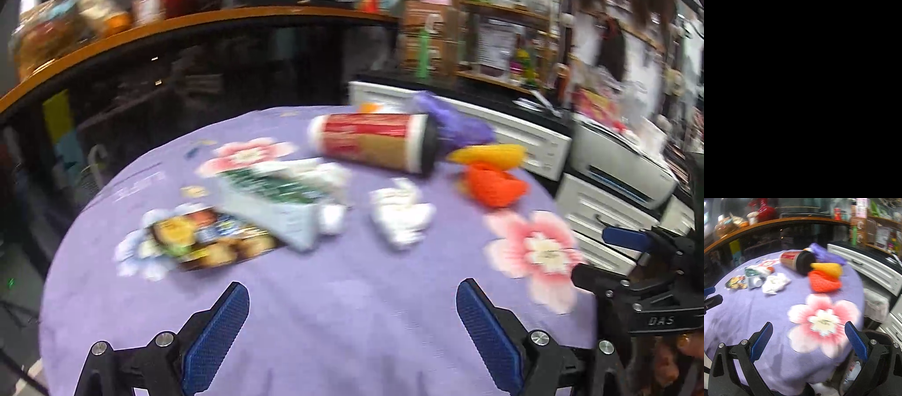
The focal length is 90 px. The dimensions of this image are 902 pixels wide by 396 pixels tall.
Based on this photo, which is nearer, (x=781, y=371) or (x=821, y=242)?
(x=781, y=371)

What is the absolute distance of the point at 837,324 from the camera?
0.174m

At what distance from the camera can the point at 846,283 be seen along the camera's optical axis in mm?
274

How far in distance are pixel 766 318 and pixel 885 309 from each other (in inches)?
28.20

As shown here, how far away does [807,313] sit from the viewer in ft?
0.670

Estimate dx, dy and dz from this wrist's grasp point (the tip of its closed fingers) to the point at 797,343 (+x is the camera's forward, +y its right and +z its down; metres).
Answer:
(0.025, -0.020, 0.048)

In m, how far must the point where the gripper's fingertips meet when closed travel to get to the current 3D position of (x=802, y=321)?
0.062

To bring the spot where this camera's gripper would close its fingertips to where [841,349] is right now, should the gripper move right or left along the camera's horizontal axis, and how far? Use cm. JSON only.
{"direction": "right", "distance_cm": 5.7}

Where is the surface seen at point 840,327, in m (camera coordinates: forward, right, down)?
(0.168, 0.074, 0.061)

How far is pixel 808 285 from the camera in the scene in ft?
0.921

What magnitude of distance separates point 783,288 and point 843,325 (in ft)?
0.659

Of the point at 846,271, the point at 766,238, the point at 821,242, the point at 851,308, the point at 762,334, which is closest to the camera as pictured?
the point at 762,334

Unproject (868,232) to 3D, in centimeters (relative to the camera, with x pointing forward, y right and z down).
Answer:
(58.2, 64.0, -64.8)

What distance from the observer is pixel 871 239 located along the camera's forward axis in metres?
0.611

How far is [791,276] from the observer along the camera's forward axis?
33.3cm

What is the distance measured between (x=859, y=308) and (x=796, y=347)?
0.542 ft

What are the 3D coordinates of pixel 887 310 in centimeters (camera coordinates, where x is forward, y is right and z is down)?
(45.8, 60.1, 9.7)

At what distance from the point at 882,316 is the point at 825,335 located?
25.06 inches

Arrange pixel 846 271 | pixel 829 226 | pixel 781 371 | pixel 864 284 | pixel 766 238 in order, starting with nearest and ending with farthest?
pixel 781 371 → pixel 846 271 → pixel 864 284 → pixel 829 226 → pixel 766 238

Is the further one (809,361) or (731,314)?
(731,314)

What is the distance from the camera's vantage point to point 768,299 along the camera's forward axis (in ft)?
0.820

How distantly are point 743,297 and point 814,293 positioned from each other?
0.765ft

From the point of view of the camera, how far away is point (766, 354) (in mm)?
138

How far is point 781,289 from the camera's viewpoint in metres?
0.278

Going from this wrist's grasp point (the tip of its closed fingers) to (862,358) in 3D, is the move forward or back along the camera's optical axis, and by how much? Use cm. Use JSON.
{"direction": "back", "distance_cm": 7.2}

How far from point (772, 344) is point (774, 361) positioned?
34 millimetres

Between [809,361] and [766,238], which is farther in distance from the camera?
[766,238]
